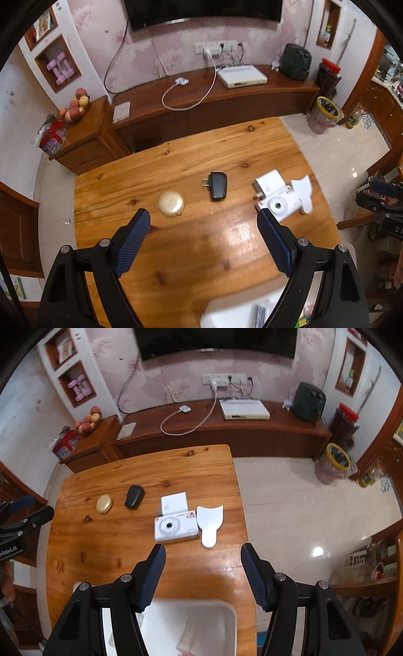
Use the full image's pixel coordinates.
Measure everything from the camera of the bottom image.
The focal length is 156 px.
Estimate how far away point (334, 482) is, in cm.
100.2
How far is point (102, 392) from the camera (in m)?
0.712
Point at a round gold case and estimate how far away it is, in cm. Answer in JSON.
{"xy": [104, 503], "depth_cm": 33.6}
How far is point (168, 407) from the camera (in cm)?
101.0
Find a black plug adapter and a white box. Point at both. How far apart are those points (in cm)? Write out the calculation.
Black plug adapter: at (134, 496), depth ≈ 32.8 cm
White box: at (174, 502), depth ≈ 30.9 cm
Difference in the image plane ≈ 10.0 cm
Depth difference = 32.8 − 30.9 = 1.9 cm
Total distance = √(difference in the image plane² + depth difference²) = √(10.0² + 1.9²) = 10.2 cm
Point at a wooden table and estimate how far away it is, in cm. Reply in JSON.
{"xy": [106, 547], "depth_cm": 30.3}
